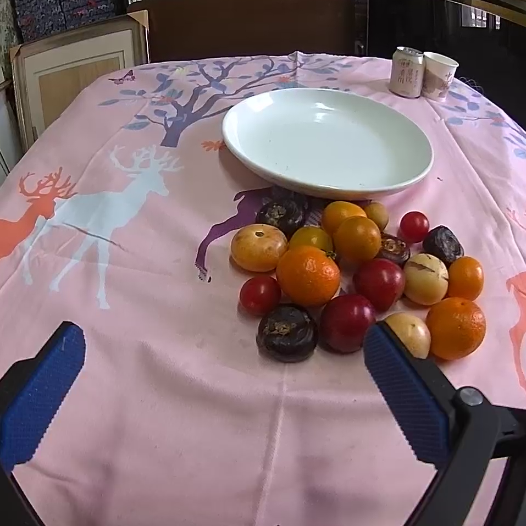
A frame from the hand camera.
Query: If the paper cup is tapped gently on its right side as the camera sees it, so it shifts a bit, are the dark wrinkled fruit located at (287,331) and the paper cup closer together or further apart afterwards?
Result: Closer together
Query: Which direction, left or right as seen in the image, should the paper cup be nudged to get it farther from the orange located at (309,276)?
Result: Right
Query: To touch the paper cup, would the camera have to travel farther than the dark wrinkled fruit located at (287,331) is from it?
Result: Yes
